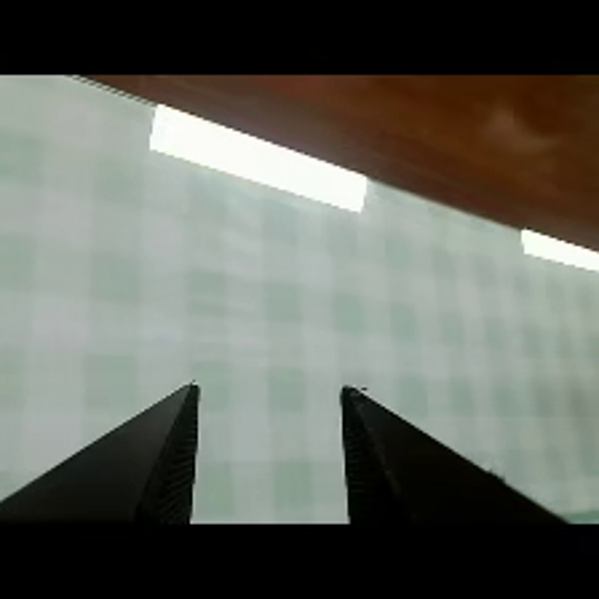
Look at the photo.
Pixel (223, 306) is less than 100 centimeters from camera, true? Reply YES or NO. YES.
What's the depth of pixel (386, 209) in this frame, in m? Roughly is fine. The camera is 0.67 meters from pixel (386, 209).
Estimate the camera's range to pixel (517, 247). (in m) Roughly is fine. That's 0.81 meters.
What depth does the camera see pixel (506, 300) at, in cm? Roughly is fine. Looks like 77 centimeters.
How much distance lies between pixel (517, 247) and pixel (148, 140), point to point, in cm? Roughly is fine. Approximately 51 centimeters.
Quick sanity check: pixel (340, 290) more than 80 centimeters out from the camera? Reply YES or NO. NO.
